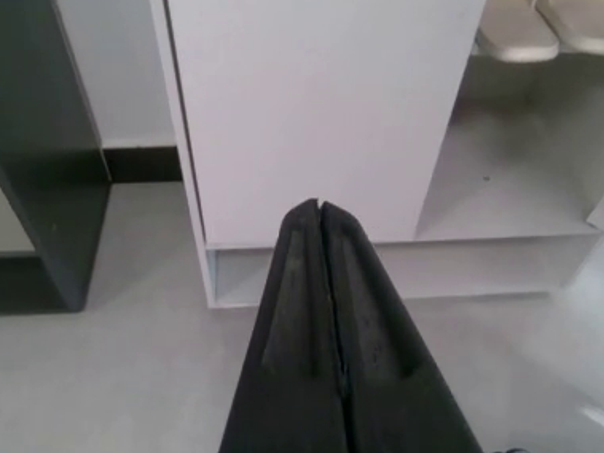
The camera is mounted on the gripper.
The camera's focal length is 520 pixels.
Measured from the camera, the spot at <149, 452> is 0.60 metres away.
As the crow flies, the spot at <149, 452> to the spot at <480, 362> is 0.44 metres.
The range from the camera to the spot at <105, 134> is 0.82 metres.
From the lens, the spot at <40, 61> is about 0.62 metres away.
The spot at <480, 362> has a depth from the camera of 0.69 metres.
